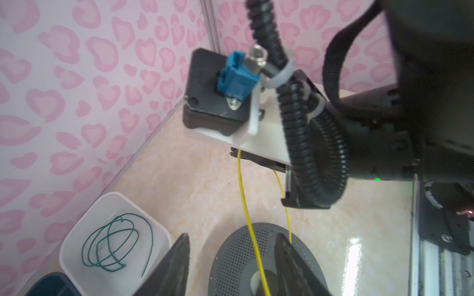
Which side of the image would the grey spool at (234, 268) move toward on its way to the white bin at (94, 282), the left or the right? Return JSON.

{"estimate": "left"}

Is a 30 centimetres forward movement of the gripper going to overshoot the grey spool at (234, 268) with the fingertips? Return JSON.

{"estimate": true}

